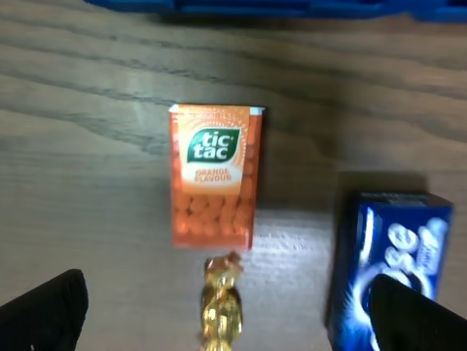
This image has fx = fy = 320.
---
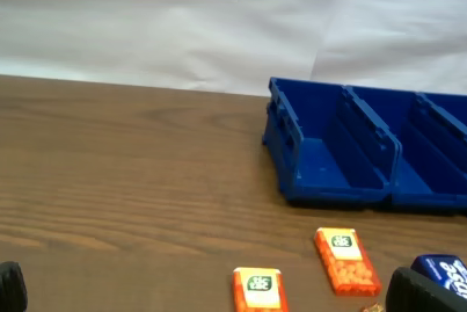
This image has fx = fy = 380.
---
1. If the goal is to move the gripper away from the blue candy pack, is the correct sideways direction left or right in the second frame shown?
left
